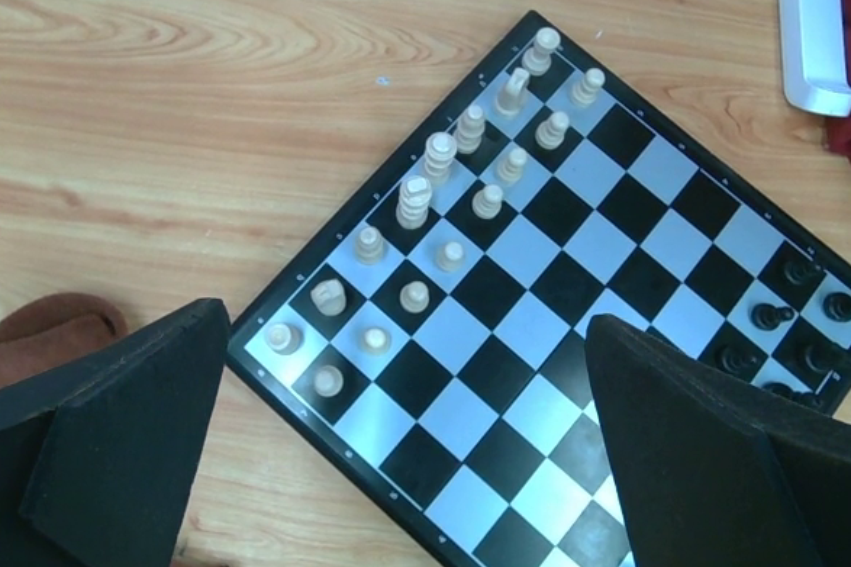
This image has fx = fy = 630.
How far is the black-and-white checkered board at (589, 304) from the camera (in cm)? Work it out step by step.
Physical size ≈ 27.6 cm
Endpoints: (393, 516), (721, 163)
Size in pixels = √((721 - 393)² + (516 - 163)²) = 482 px
Distance from the camera = focal length × physical size / size in pixels = 630 × 27.6 / 482 = 36.1 cm
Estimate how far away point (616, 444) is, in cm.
12.4
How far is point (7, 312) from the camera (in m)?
0.349
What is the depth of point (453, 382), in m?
0.338
